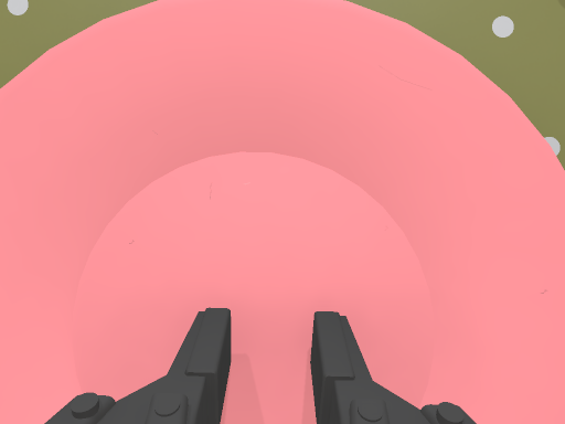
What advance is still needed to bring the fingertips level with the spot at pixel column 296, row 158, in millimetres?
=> 22
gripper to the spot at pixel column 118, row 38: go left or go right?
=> left
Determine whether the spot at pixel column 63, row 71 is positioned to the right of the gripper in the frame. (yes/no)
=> no
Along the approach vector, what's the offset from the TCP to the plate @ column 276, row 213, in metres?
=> 0.016
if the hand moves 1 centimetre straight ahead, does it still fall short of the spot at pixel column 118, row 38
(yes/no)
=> yes
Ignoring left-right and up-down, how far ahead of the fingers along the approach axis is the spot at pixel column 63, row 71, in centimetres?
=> 1.9
